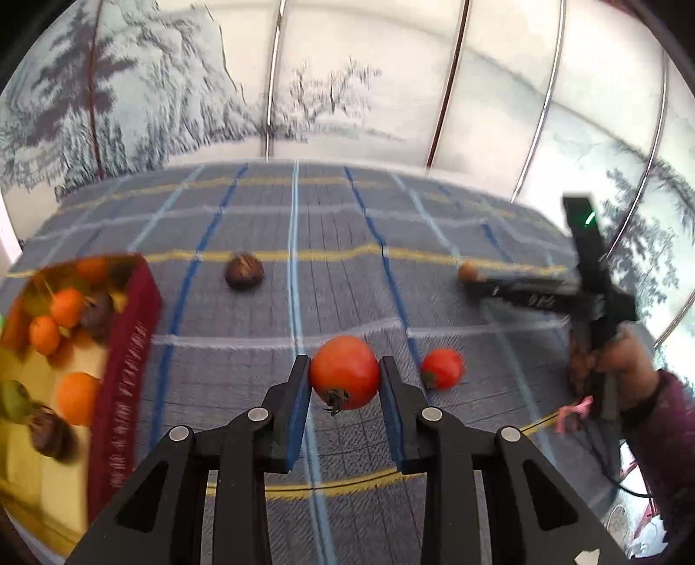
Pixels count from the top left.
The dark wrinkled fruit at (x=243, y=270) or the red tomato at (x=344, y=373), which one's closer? the red tomato
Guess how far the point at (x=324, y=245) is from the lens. 299 mm
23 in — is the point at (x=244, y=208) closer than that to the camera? yes
